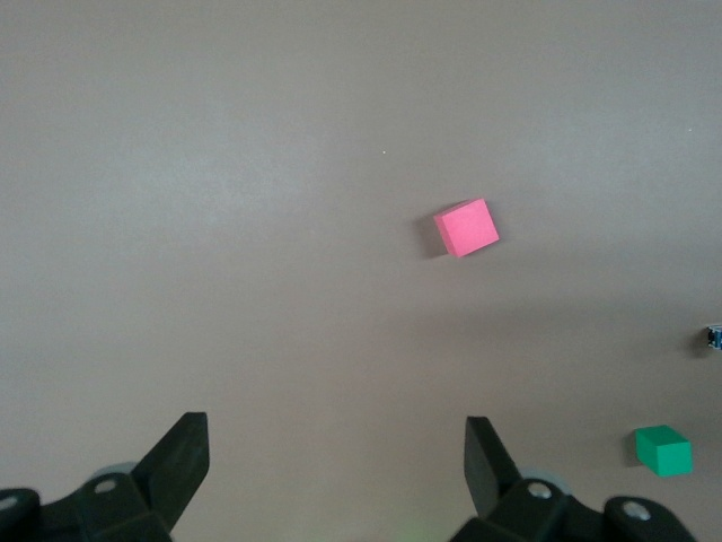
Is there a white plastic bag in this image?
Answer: no
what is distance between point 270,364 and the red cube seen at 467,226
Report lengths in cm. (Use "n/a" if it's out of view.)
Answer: 35.0 centimeters
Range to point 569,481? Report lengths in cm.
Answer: 68.8 centimeters
